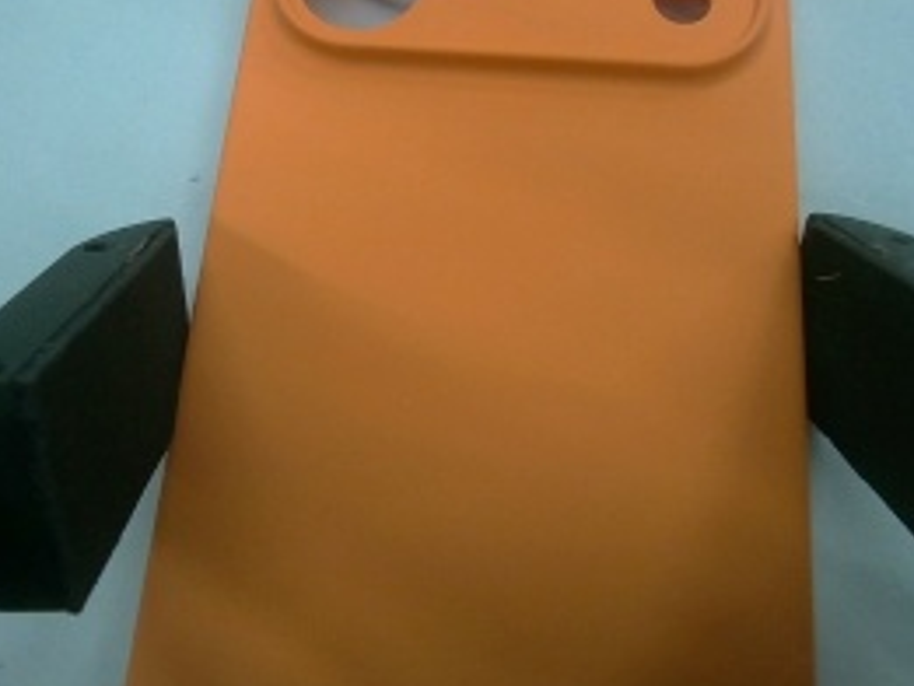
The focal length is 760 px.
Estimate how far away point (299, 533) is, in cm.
8.3
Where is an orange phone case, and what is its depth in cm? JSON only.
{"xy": [481, 498], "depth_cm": 8.4}
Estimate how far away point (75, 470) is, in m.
0.065
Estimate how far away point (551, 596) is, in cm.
8.1
